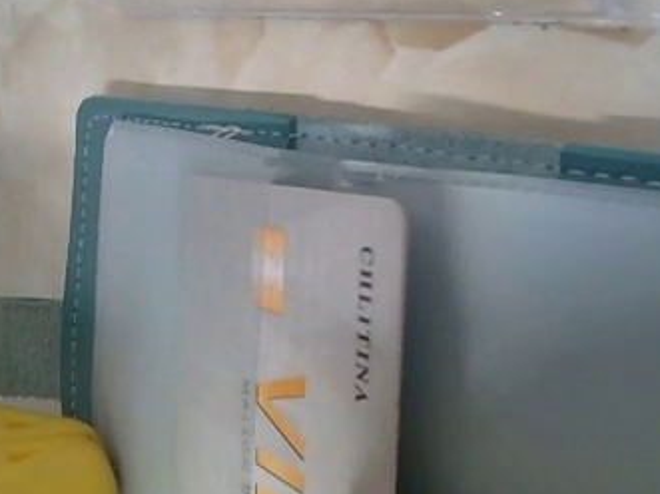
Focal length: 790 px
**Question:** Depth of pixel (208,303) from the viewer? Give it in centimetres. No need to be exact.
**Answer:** Roughly 12 cm.

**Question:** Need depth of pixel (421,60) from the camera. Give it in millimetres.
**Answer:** Roughly 103 mm.

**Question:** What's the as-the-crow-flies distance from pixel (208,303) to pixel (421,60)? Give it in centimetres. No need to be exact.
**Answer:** Roughly 5 cm.

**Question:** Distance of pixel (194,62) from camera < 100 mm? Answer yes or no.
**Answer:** No.

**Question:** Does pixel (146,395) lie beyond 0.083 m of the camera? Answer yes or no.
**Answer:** Yes.

